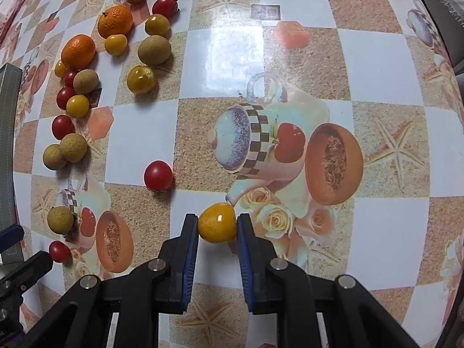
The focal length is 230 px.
the yellow tomato seen at (217, 222) breadth: 0.8 inches.
Distance (the small red tomato seen at (59, 251), the yellow tomato seen at (217, 222)): 6.6 inches.
the yellow tomato seen at (217, 222)-the small red tomato seen at (59, 251) closer to camera: The yellow tomato.
